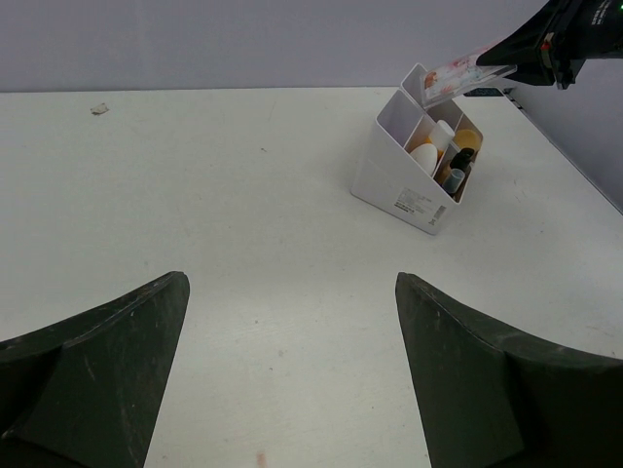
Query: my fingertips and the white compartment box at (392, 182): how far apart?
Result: 40.5 cm.
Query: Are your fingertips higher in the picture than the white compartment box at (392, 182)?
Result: No.
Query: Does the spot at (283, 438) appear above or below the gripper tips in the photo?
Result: Below.
